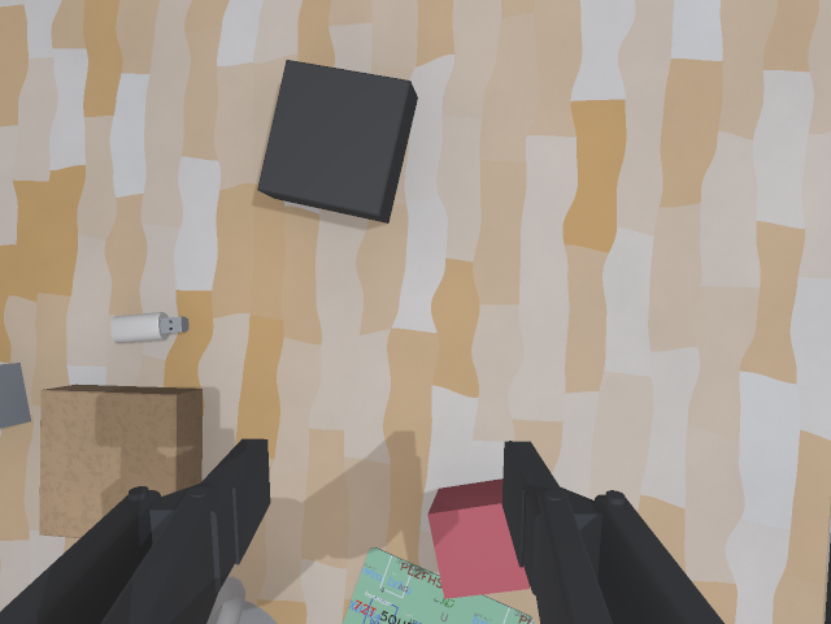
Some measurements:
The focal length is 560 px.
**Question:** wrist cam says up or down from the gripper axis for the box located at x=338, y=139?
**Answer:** Up.

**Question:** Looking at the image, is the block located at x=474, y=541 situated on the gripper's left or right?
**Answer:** Right.

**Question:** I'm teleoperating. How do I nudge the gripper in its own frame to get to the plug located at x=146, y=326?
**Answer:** Left 13.1cm / up 2.3cm / forward 11.7cm.

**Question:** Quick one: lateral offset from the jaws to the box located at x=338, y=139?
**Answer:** Left 2.7cm.

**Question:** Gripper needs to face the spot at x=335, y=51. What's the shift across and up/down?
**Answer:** Left 3.2cm / up 16.2cm.

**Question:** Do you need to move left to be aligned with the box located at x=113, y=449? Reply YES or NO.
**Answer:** YES.

